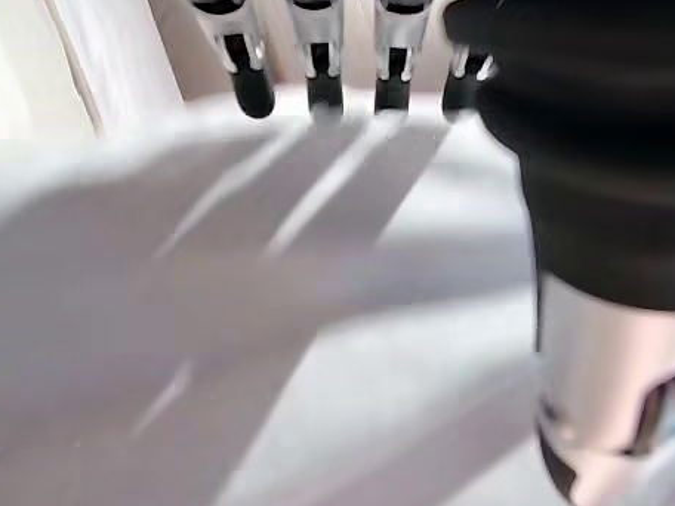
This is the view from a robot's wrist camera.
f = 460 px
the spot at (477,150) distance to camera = 16.2 centimetres
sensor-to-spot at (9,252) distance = 14.6 centimetres
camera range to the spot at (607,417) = 7.0 centimetres
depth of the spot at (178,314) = 14.7 centimetres
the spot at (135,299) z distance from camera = 14.9 centimetres
